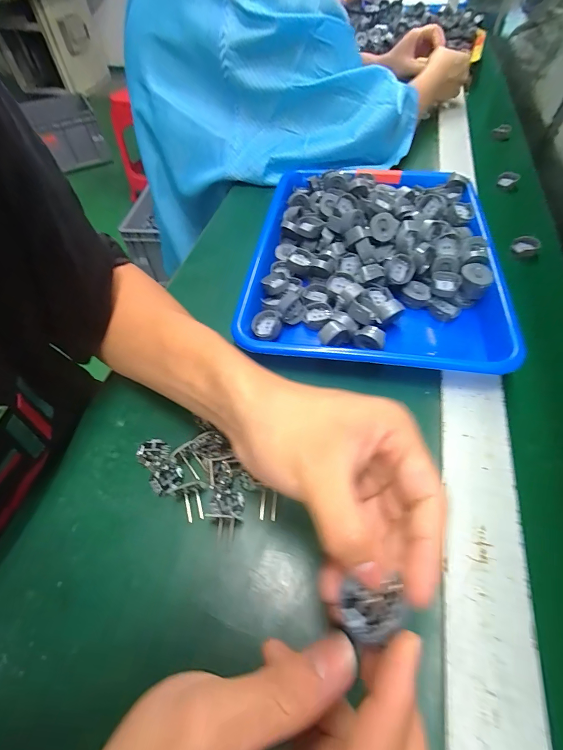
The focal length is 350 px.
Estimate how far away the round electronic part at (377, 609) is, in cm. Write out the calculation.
Endpoints: (337, 611), (408, 611)
Real size ≈ 2.8 cm
Size in the image = 408 − 337 = 71 px
Distance from the camera = focal length × real size ÷ size in the image = 350 × 2.8 ÷ 71 = 13.8 cm
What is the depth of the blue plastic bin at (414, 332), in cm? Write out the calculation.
Endpoints: (231, 323), (519, 325)
Real size ≈ 31.6 cm
Size in the image = √((519 − 231)² + (325 − 323)²) = 288 px
Distance from the camera = focal length × real size ÷ size in the image = 350 × 31.6 ÷ 288 = 38.4 cm
